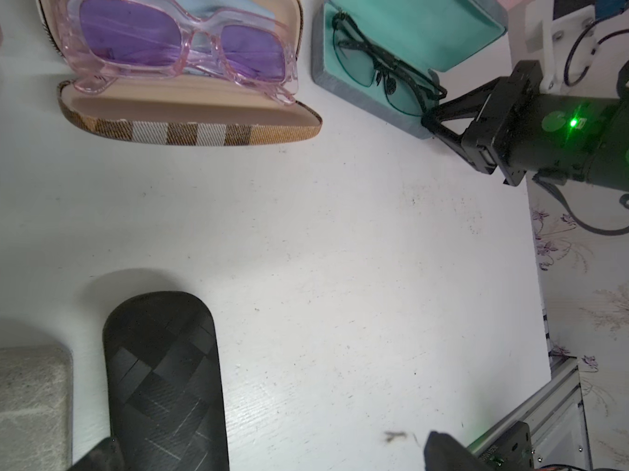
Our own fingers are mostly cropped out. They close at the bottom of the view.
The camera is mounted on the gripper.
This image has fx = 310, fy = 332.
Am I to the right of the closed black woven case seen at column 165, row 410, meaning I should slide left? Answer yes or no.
yes
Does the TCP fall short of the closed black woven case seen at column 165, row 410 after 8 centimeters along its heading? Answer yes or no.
no
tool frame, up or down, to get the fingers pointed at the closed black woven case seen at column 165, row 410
down
